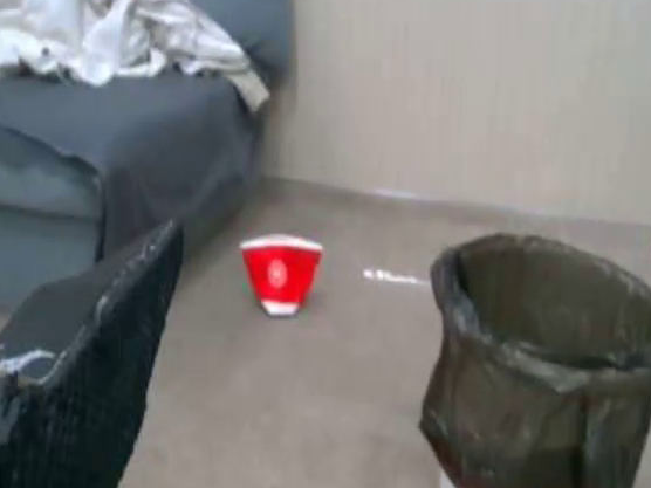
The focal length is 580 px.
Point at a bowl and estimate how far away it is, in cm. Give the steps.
Position in the image: (282, 275)
Edges: (247, 275), (315, 275)
Apparent size = 315 − 247 = 68 px
Real size ≈ 12.3 cm
Distance = focal length × real size ÷ apparent size = 580 × 12.3 ÷ 68 = 104.9 cm
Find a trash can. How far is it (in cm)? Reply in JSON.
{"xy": [542, 423], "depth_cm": 54.0}
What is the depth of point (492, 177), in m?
1.553
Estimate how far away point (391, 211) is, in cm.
152.0
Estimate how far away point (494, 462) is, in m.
0.574
